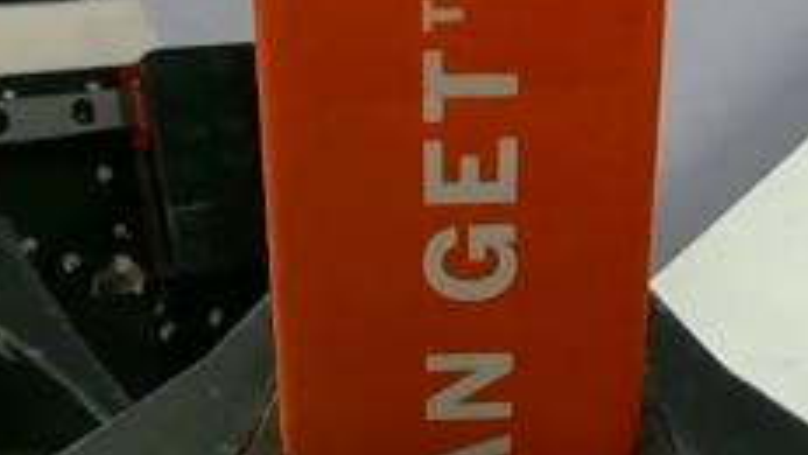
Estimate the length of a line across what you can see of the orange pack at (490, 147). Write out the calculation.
True span ≈ 2.3 cm
Edges: (267, 147), (655, 147)
Span in pixels = 655 - 267 = 388 px
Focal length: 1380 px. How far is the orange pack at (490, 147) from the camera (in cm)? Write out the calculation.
Depth = focal length · true span / span in pixels = 1380 · 2.3 / 388 = 8.2 cm
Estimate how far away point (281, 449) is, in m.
0.091
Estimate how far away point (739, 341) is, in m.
0.705
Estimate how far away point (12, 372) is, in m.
0.232
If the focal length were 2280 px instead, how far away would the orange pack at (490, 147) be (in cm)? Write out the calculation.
Depth = focal length · true span / span in pixels = 2280 · 2.3 / 388 = 13.5 cm
